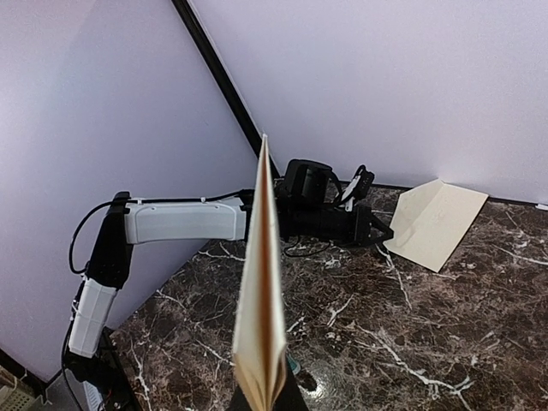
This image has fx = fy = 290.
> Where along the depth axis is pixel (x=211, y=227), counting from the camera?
About 16.6 in from the camera.
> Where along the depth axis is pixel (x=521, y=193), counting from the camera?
About 16.7 in from the camera.
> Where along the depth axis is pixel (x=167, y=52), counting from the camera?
About 28.6 in from the camera.
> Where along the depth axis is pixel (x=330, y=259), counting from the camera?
About 22.1 in from the camera.
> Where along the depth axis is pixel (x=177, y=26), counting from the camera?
About 28.8 in from the camera.
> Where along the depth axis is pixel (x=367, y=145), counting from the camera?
About 26.0 in from the camera.
